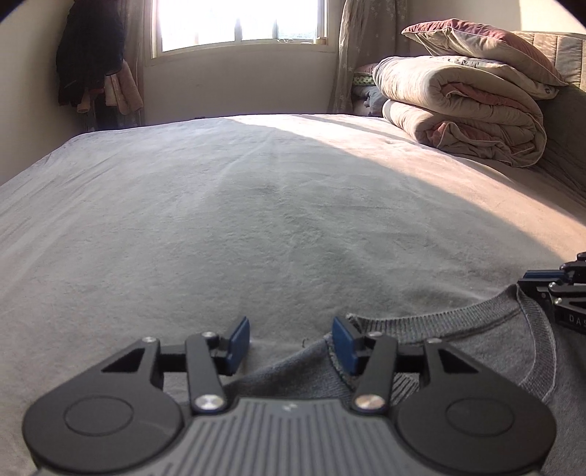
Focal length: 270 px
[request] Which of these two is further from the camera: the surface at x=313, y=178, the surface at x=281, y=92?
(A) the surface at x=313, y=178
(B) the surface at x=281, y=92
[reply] B
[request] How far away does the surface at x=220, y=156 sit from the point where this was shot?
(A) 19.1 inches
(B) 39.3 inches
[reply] A
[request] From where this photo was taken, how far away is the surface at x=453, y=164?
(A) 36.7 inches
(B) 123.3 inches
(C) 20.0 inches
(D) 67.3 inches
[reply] C
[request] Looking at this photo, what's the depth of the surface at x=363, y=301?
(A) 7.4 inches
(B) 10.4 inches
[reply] A
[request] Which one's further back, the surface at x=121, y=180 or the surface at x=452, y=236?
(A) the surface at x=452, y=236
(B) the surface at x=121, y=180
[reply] B
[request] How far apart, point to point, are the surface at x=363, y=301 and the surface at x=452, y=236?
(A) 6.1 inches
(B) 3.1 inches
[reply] A
